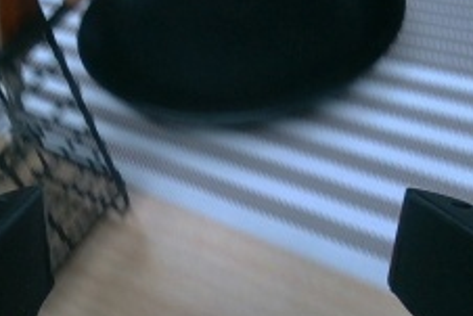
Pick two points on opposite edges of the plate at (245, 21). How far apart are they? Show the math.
Real size ≈ 20.4 cm
Edge pixels: (78, 32), (398, 32)
Apparent size = 398 - 78 = 320 px
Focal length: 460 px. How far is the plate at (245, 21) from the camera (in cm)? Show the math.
Depth = focal length * real size / apparent size = 460 * 20.4 / 320 = 29.3 cm
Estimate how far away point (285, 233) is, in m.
0.231
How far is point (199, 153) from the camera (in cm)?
26.9
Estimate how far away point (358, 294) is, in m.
0.208
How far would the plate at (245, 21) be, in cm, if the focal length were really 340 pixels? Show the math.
Depth = focal length * real size / apparent size = 340 * 20.4 / 320 = 21.7 cm
